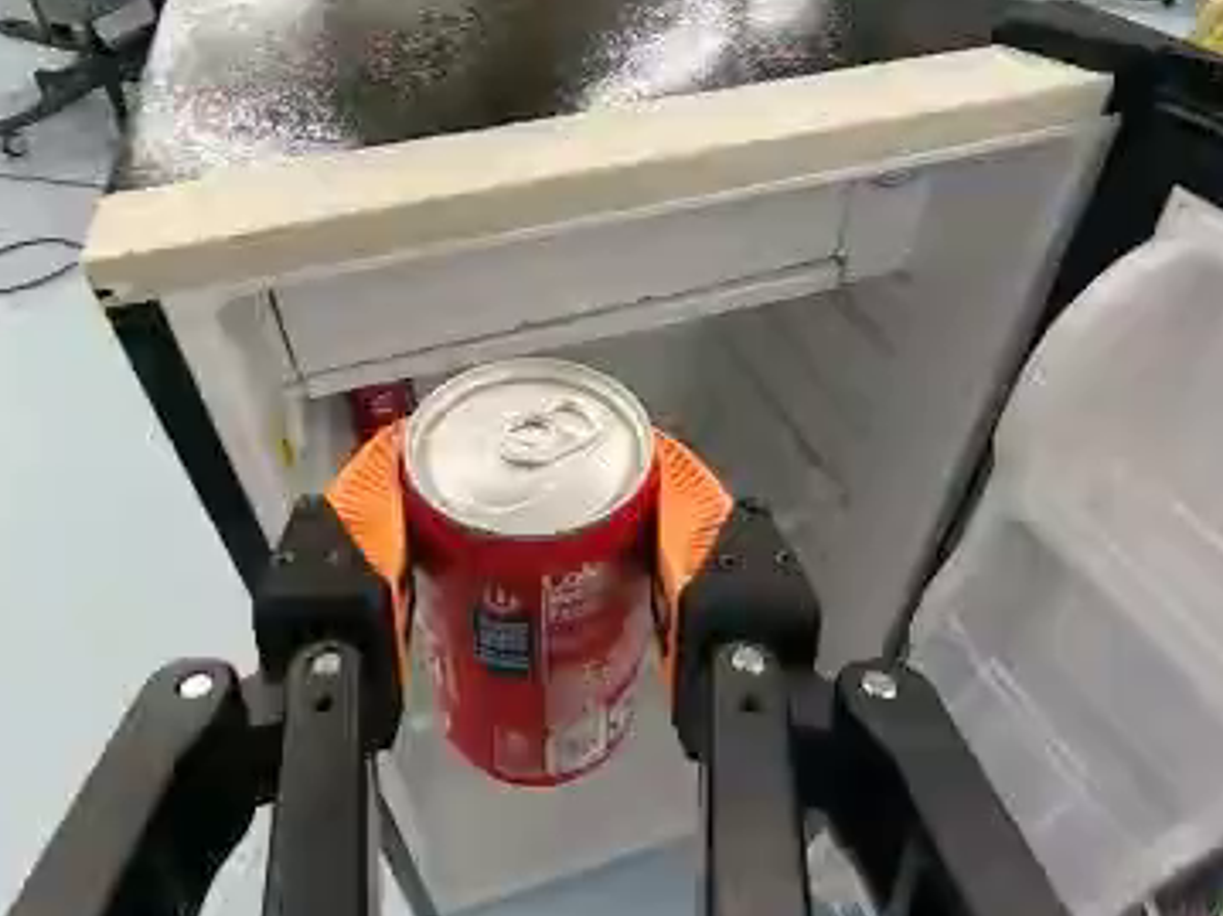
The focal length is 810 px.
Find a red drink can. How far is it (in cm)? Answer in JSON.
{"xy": [526, 454], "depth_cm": 16.3}
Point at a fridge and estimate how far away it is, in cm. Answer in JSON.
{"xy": [1139, 420], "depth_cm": 37.1}
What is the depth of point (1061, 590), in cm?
40.5
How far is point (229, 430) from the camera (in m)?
0.36
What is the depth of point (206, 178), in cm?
33.3
